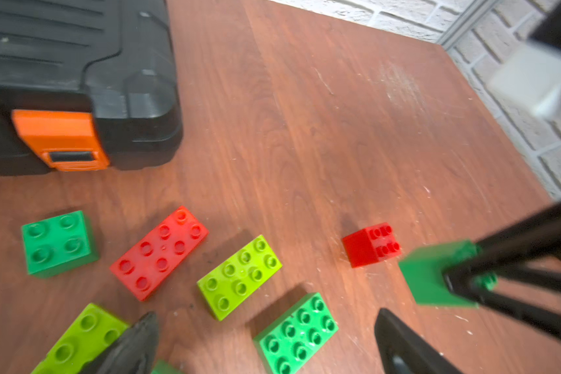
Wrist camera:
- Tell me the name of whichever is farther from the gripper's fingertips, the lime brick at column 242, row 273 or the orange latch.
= orange latch
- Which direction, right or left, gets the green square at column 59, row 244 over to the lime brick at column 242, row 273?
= right
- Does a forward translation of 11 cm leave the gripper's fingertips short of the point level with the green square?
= Nope.
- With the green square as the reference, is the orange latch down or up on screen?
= up
